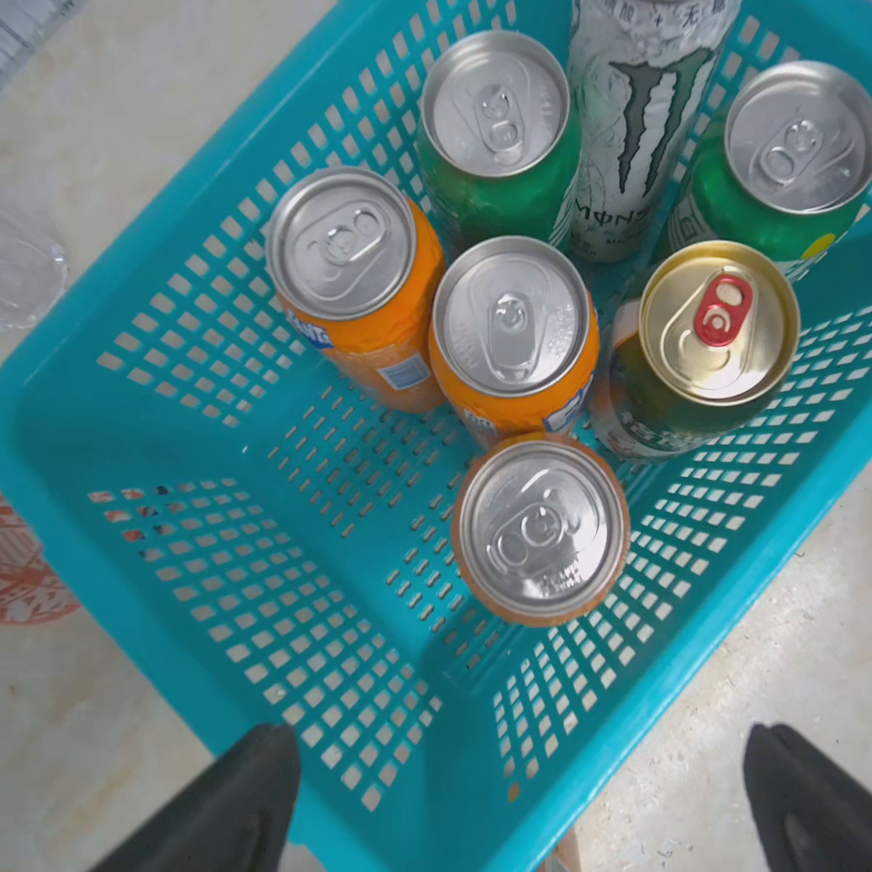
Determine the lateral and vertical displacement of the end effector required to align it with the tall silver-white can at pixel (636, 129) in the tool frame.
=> Right 5 centimeters / up 11 centimeters
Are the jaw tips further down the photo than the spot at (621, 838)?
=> No
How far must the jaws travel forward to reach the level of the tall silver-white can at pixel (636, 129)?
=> 16 centimeters
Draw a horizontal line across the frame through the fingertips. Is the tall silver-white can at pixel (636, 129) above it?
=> Yes
